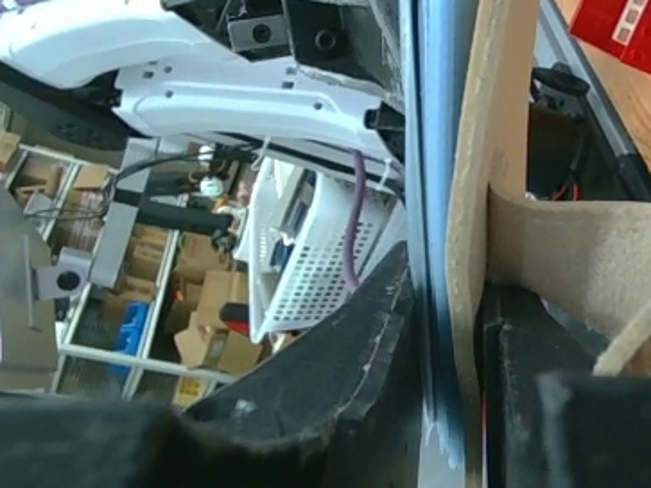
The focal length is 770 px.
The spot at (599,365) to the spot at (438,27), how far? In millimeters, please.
Close to 50 mm.
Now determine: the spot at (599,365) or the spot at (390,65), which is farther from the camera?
My answer is the spot at (390,65).
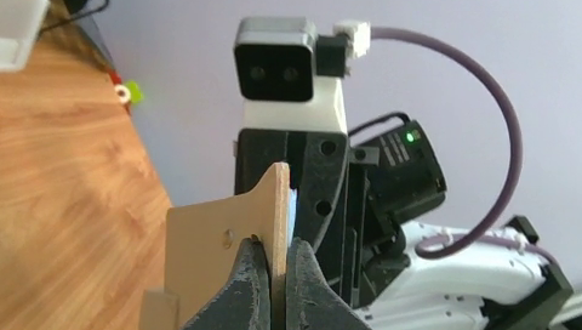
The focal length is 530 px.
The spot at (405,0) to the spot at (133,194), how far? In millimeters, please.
Close to 470 mm.
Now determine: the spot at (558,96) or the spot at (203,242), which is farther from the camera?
My answer is the spot at (558,96).
